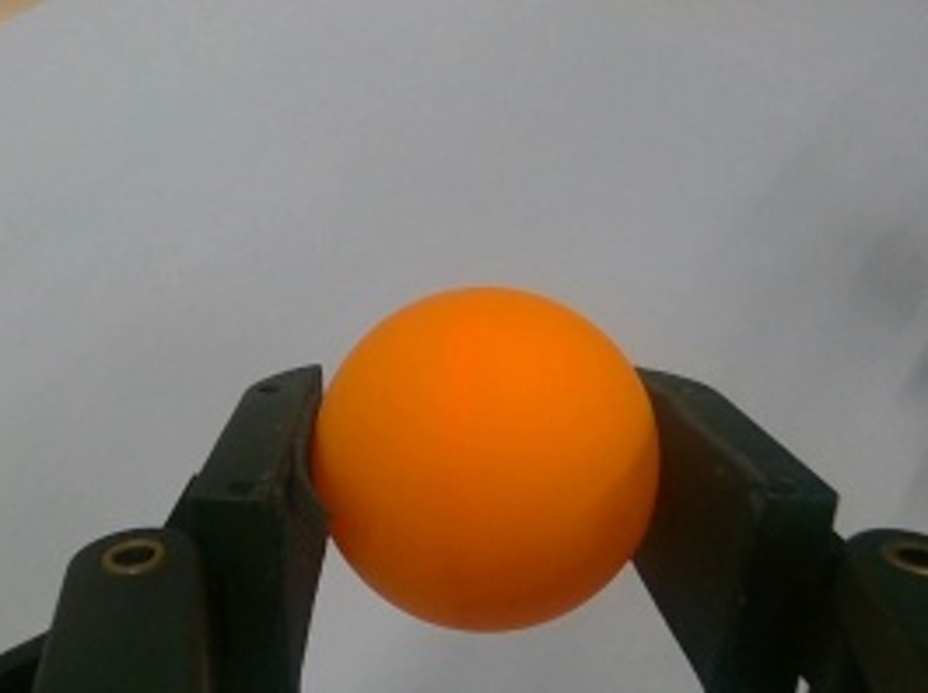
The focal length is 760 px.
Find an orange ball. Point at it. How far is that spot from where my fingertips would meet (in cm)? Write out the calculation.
Where the fingertips would meet: pixel (464, 463), depth ≈ 11.2 cm
Orange ball: pixel (485, 435), depth ≈ 8.3 cm
Ahead = object depth − fingertip depth = 8.3 − 11.2 = -2.9 cm
Right of the fingertips ≈ -0.1 cm
Down from the fingertips ≈ -0.5 cm
Straight-line distance = √(ahead² + right² + down²) = √((-2.9)² + (-0.1)² + (-0.5)²) = 2.9 cm
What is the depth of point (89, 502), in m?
0.226
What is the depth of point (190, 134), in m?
0.286
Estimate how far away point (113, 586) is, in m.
0.068
